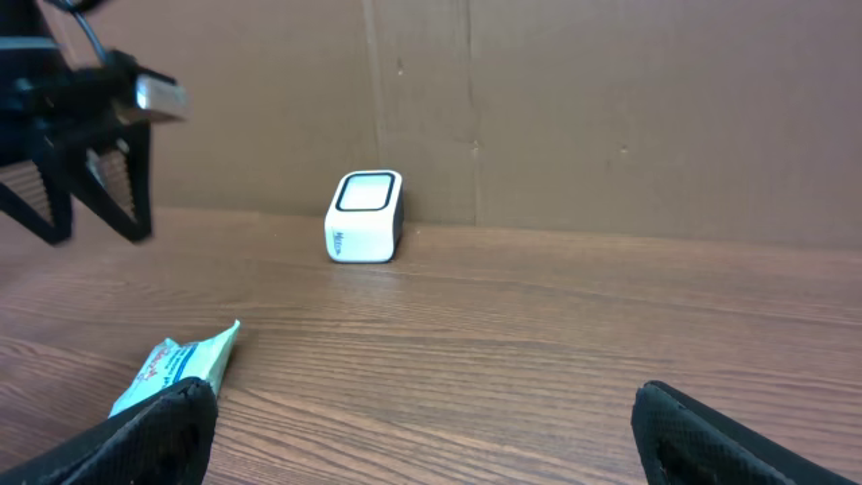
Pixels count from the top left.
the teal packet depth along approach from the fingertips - 219 millimeters
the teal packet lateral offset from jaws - 197 millimeters left
